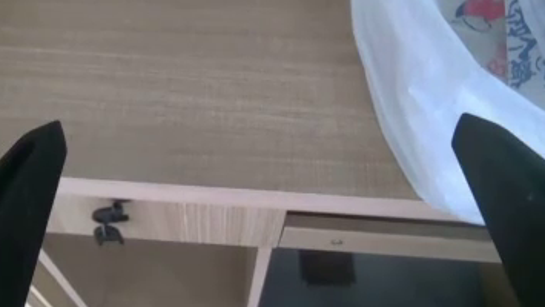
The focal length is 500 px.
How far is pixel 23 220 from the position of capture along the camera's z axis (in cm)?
9.8

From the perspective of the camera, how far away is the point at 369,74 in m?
0.414

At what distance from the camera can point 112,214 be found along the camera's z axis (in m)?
0.400

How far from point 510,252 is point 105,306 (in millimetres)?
855

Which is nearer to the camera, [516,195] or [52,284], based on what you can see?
[516,195]

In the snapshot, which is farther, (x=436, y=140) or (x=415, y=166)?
(x=415, y=166)

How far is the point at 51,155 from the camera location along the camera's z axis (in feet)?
0.374

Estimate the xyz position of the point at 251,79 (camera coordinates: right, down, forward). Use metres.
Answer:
(-0.021, -0.062, 0.433)

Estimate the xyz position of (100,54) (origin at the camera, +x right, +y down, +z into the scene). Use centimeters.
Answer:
(-15.1, -8.5, 42.8)

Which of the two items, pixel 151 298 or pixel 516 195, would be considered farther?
pixel 151 298

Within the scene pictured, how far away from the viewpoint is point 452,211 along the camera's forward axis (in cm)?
34.5

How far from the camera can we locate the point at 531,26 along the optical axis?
0.442 meters

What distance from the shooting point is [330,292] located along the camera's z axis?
3.411 ft

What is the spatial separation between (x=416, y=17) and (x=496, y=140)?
0.767 ft

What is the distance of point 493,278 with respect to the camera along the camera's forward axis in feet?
3.423

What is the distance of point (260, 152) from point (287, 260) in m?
0.717

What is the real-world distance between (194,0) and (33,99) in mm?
177

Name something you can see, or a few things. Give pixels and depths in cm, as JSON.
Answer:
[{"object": "bag", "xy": [488, 9], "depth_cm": 50.6}]
